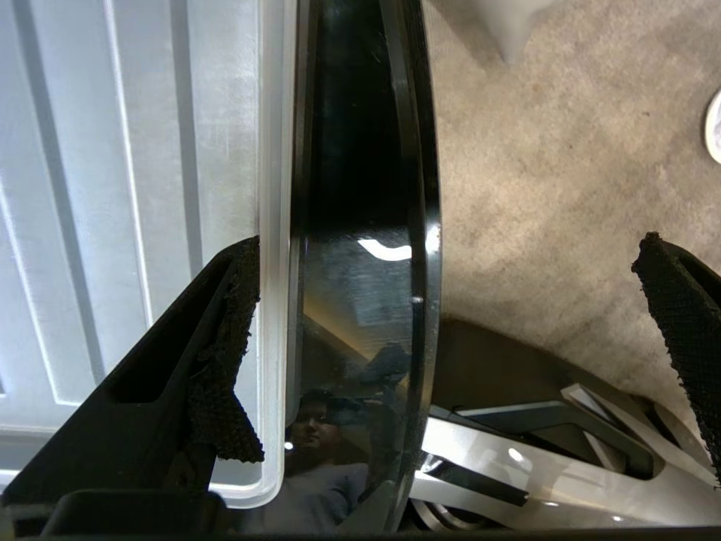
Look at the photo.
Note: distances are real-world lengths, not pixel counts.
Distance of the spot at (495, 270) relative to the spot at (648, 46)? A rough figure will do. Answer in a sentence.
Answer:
The actual distance between the spot at (648, 46) and the spot at (495, 270) is close to 29 cm.
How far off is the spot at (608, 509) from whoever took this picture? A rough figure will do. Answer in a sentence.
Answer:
The spot at (608, 509) has a depth from the camera of 45 cm.
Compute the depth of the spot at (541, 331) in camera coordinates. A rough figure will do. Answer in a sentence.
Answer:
The depth of the spot at (541, 331) is 63 cm.
